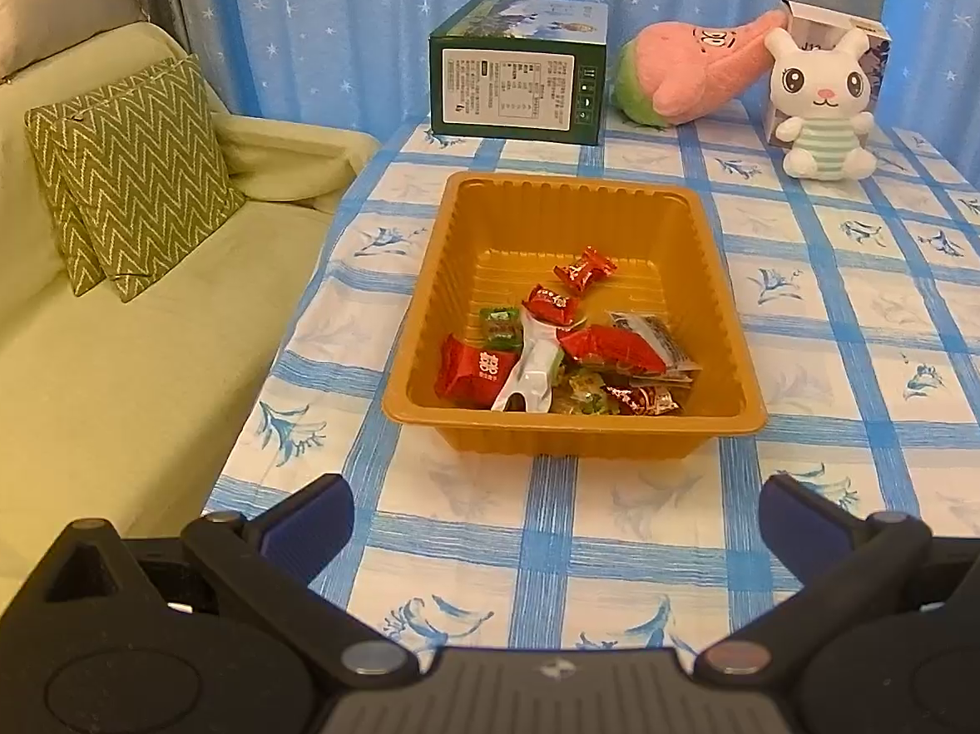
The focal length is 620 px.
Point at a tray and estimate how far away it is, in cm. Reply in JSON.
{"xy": [501, 229], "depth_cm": 53.8}
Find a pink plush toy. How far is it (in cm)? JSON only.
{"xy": [677, 71], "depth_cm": 70.5}
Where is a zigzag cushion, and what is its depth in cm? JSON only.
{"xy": [141, 162], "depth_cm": 95.3}
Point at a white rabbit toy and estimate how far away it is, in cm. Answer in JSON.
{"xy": [820, 91], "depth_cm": 63.2}
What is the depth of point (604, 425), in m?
0.33
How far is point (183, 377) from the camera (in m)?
0.86
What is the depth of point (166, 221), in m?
1.03
